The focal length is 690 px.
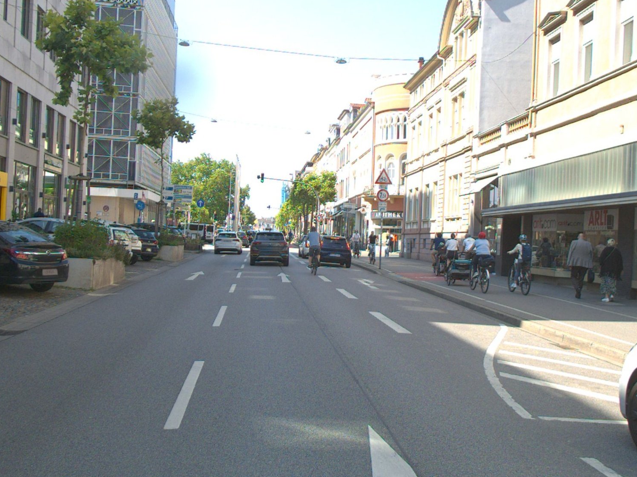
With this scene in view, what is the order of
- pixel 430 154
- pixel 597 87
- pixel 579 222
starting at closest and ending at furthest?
pixel 597 87, pixel 579 222, pixel 430 154

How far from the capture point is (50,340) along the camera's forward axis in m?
9.55

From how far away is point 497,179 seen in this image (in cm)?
3481

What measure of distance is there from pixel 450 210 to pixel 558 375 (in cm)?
3105

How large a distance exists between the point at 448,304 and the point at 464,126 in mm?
21128

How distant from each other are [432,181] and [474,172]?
9.22m

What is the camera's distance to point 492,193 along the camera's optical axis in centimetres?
3293

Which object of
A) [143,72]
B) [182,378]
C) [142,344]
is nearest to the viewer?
[182,378]

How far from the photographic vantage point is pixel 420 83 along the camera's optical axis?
4819cm

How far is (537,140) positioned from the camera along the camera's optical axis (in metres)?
27.1

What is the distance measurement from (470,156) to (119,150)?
42711 mm

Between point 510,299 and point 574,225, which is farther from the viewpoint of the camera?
point 574,225

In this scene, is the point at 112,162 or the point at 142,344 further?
the point at 112,162

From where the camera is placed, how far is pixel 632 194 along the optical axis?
1777 centimetres

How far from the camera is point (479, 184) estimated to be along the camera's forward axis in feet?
108

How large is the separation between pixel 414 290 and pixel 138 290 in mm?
8759

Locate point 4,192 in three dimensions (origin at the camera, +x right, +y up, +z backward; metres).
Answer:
(-15.87, 2.19, -34.66)

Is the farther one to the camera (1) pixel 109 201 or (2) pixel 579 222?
(1) pixel 109 201

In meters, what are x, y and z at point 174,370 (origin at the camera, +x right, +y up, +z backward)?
(-1.61, -1.40, -7.68)

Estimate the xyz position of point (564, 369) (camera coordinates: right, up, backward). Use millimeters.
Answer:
(3189, -1616, -9047)

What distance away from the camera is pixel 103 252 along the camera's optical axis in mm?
17751

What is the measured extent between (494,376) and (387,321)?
15.5 feet

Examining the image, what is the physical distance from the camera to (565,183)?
2379 cm
